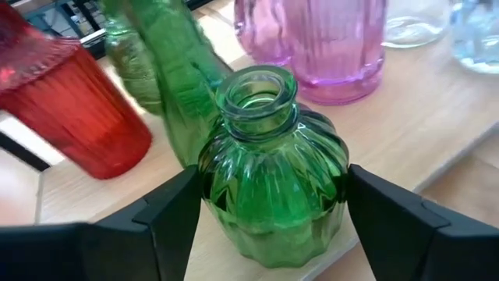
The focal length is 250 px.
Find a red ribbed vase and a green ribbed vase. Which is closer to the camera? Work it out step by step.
Red ribbed vase: at (74, 109), depth ~ 15.5 cm
Green ribbed vase: at (272, 191), depth ~ 8.9 cm
Depths: 8.9 < 15.5
Closer to the camera: green ribbed vase
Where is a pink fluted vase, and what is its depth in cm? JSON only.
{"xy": [320, 47], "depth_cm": 15.9}
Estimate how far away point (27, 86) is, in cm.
13.6
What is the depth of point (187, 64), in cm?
13.0
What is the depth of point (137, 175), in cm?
19.0
